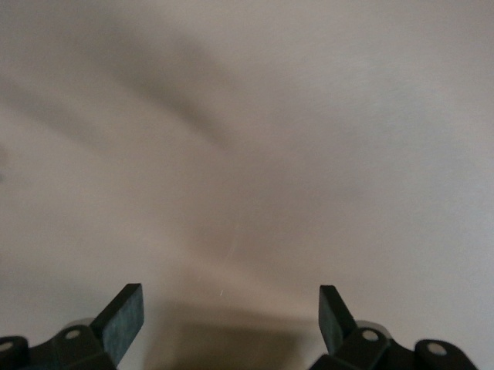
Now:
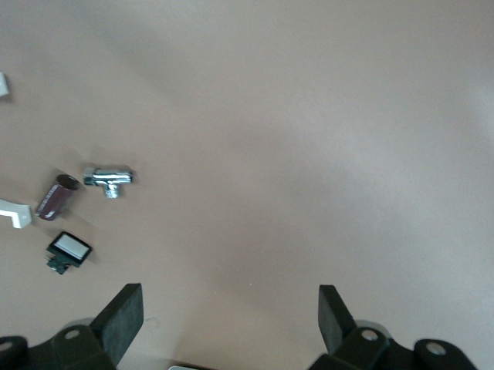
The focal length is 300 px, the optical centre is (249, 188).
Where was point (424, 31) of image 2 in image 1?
out of view
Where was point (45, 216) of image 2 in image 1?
out of view
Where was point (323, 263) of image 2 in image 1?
[322, 263]
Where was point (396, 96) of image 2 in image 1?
out of view
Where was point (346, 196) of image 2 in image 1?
[355, 170]
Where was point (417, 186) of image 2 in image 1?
[476, 143]
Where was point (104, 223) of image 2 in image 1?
out of view
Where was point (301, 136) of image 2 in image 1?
[266, 73]
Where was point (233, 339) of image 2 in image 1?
[212, 351]
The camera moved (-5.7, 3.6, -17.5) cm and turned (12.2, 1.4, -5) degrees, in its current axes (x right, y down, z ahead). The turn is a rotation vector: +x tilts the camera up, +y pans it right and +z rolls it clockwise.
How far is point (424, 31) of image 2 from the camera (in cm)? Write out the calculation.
Same point in image 1: out of view, so can't triangulate
Depth ≈ 35.1 cm
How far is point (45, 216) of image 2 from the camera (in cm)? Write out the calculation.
Same point in image 1: out of view, so can't triangulate
Depth ≈ 39.2 cm
